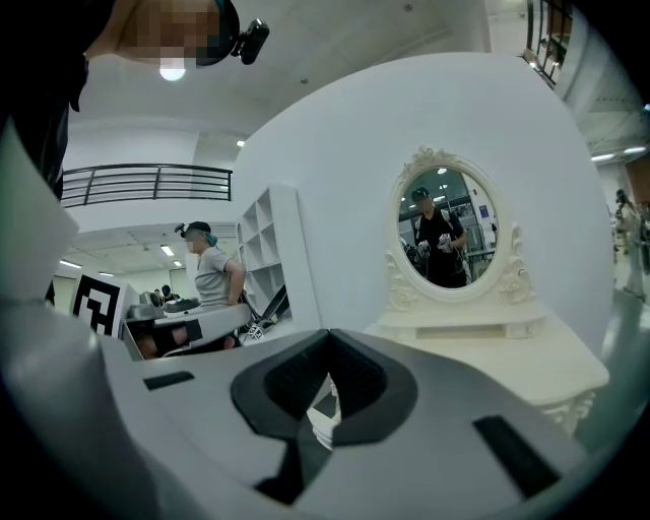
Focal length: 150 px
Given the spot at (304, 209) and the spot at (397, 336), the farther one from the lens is the spot at (304, 209).
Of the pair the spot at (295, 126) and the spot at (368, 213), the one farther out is the spot at (295, 126).
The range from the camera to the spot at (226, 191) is 3.04 m.
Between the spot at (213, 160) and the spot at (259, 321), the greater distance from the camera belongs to the spot at (213, 160).
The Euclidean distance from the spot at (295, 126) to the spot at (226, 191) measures 2.72 m.
